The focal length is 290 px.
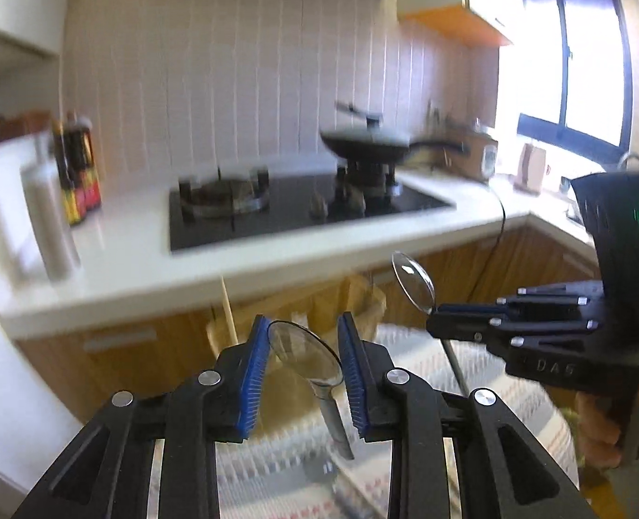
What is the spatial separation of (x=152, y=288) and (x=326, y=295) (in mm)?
243

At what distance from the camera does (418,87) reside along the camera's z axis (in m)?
1.063

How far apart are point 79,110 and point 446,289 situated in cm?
121.8

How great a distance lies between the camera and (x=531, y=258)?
855 mm

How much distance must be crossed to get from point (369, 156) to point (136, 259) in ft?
1.943

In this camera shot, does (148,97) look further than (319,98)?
No

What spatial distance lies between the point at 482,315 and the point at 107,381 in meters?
0.582

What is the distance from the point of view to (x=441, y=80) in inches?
43.18

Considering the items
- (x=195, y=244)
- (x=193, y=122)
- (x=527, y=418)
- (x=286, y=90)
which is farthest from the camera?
(x=286, y=90)

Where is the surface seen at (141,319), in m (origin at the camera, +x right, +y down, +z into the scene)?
(-0.271, 0.095, 0.376)

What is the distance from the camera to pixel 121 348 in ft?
1.258

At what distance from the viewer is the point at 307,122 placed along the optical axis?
94.1 centimetres

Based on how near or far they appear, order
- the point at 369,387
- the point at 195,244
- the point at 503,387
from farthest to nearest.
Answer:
1. the point at 195,244
2. the point at 503,387
3. the point at 369,387

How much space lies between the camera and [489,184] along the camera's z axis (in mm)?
1057

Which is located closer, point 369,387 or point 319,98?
point 369,387

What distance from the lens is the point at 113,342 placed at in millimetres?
369

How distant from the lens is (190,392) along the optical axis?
65mm

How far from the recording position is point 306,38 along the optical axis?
0.777m

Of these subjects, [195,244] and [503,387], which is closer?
[503,387]

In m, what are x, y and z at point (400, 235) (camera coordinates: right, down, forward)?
(0.158, -0.046, 0.549)

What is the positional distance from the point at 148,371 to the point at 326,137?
70.5 centimetres

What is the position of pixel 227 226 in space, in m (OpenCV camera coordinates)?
(-0.178, -0.064, 0.539)

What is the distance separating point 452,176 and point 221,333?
1121mm
